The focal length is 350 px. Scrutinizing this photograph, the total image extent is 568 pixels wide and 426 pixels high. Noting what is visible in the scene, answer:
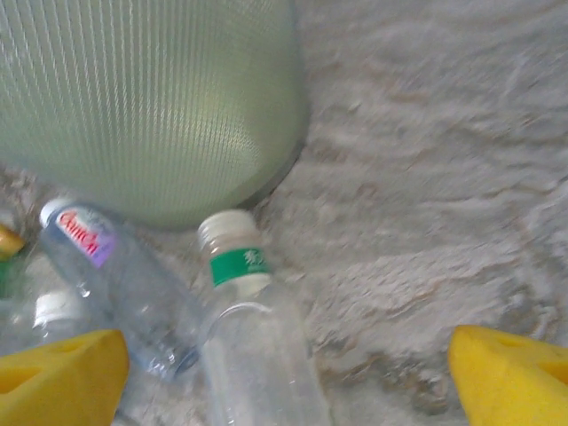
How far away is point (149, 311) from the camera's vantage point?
0.23 metres

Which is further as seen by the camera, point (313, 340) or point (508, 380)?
point (313, 340)

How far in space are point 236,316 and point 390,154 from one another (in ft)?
0.55

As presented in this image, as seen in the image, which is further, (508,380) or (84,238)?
(84,238)

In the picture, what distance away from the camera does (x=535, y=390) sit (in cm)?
6.3

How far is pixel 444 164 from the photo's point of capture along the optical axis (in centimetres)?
25.8

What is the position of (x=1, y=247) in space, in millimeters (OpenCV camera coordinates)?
(-241, 29, 291)

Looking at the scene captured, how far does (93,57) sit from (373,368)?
217 mm

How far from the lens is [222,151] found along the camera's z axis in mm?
197

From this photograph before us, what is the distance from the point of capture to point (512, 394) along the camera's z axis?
6.9 centimetres

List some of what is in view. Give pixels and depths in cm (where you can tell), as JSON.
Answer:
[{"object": "bin", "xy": [152, 98], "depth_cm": 14.3}, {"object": "clear white-capped bottle", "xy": [256, 351]}]

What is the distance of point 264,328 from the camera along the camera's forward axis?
24.1 centimetres

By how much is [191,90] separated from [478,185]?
0.676ft

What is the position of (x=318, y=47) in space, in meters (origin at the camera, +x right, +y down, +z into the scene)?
(0.032, -0.161, 0.335)

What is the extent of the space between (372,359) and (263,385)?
73 mm

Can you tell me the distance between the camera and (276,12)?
0.18 metres

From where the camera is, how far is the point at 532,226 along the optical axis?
0.745 ft

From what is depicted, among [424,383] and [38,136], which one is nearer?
[38,136]
